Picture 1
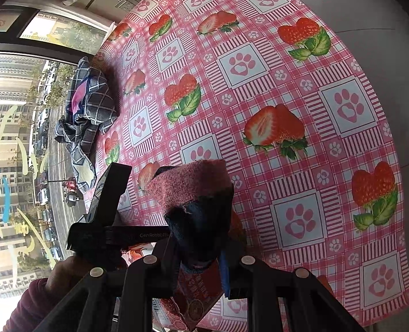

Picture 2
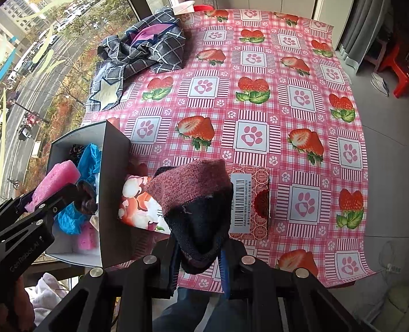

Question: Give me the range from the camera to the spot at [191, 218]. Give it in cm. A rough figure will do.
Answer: approximately 9cm

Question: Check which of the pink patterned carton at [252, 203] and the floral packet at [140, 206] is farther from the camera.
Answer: the floral packet

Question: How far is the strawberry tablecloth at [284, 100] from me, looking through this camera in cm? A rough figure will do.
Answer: approximately 37cm

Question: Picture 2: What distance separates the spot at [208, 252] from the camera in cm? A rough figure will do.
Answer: approximately 9cm

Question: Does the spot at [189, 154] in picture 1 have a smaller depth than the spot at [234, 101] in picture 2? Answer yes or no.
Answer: yes

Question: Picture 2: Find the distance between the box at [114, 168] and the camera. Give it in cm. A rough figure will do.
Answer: approximately 32cm

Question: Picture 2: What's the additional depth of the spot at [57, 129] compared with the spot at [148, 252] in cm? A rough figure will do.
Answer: approximately 202cm

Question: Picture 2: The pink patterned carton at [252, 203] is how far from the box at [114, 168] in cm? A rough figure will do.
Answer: approximately 27cm

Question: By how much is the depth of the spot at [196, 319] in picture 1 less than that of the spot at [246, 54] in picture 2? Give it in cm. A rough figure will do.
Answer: 30cm

